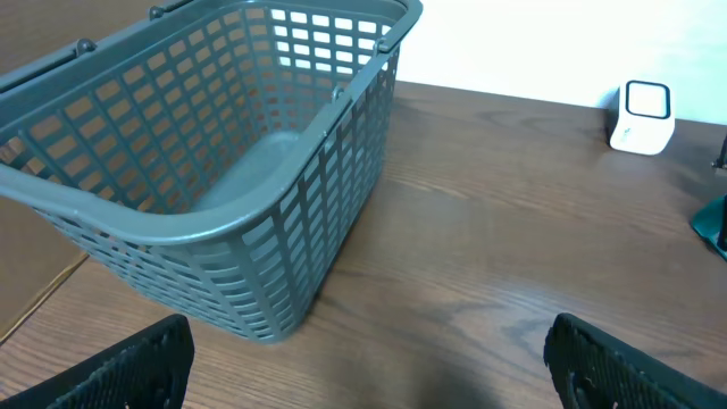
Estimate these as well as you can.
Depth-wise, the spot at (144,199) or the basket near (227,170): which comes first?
spot at (144,199)
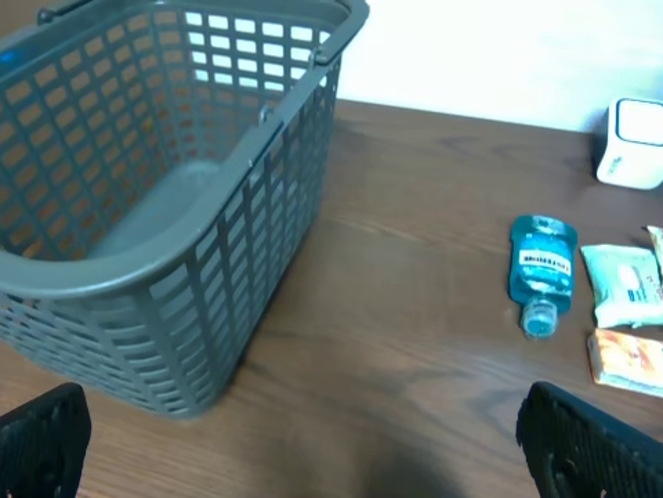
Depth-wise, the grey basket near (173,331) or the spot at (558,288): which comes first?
grey basket near (173,331)
